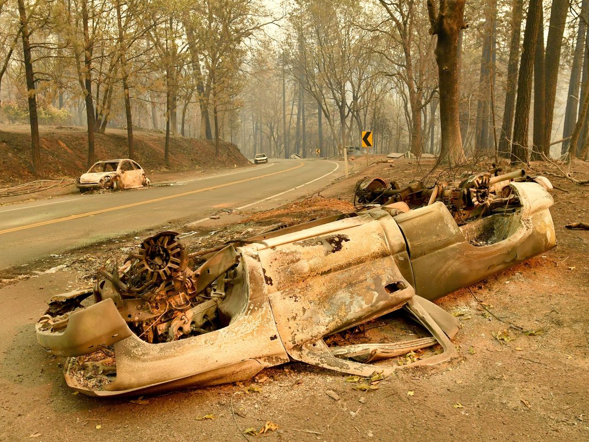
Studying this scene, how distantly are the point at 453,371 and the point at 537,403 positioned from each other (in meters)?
0.62

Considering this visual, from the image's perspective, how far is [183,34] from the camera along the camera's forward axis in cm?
3037

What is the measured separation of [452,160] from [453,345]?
11822 mm

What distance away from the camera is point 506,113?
80.7ft

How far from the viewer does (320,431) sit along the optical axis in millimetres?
2905

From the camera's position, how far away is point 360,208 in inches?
214

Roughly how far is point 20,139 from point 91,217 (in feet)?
49.8

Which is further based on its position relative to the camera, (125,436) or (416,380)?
(416,380)

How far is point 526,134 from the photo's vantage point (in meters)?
14.5

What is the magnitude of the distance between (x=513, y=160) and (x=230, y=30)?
30472 mm

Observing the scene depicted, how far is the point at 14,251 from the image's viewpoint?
7.85m

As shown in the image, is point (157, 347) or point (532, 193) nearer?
point (157, 347)

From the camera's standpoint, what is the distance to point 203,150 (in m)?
40.3

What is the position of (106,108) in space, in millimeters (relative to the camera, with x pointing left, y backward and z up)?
(10136, -24812, 6087)

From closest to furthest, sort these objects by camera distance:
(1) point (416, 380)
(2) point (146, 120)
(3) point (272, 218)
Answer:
(1) point (416, 380)
(3) point (272, 218)
(2) point (146, 120)

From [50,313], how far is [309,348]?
7.75 feet

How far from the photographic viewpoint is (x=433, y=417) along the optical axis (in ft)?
9.91

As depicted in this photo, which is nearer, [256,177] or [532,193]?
[532,193]

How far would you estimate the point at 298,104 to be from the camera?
7844 cm

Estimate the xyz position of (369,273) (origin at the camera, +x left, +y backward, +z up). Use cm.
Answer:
(-66, -408, -46)

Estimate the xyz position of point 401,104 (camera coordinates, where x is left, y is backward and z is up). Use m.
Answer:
(-16.16, -69.38, 17.66)

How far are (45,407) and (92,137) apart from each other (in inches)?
872

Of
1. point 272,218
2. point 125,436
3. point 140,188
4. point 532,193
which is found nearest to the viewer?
point 125,436
